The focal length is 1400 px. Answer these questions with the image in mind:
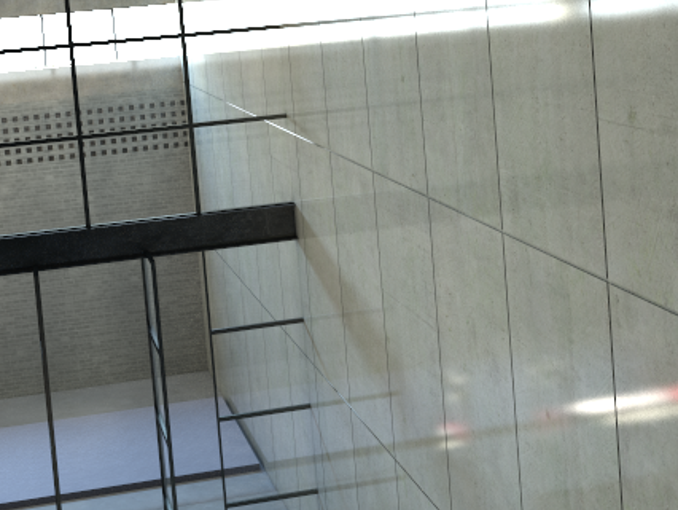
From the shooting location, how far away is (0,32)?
42.5ft

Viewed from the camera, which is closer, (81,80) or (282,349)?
(81,80)

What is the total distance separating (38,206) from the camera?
13334 millimetres

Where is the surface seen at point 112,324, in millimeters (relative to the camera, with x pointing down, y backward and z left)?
(1054, -21741, 3506)

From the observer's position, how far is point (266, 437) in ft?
47.0

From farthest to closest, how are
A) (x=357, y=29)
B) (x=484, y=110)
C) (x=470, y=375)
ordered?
(x=357, y=29) > (x=470, y=375) > (x=484, y=110)

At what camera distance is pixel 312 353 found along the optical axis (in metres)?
13.9

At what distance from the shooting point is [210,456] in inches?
714

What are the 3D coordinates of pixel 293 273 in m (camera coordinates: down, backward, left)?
(0.17, -14.07, 0.46)

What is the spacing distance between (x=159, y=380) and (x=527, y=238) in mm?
6898

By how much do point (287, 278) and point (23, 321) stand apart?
8530 millimetres

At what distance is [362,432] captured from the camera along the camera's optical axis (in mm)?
12235

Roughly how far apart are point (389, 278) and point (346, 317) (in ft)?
5.46

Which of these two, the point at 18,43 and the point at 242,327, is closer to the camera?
the point at 18,43

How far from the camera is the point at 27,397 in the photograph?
70.7ft

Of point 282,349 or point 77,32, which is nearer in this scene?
point 77,32

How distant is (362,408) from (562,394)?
4739 millimetres

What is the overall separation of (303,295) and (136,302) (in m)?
8.23

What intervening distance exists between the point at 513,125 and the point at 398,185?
248 centimetres

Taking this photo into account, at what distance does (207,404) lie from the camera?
66.5 ft

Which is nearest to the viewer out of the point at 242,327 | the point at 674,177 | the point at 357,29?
the point at 674,177

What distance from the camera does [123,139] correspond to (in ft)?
44.0

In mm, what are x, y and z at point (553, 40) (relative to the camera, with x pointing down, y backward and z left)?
(-1071, -6958, -1072)
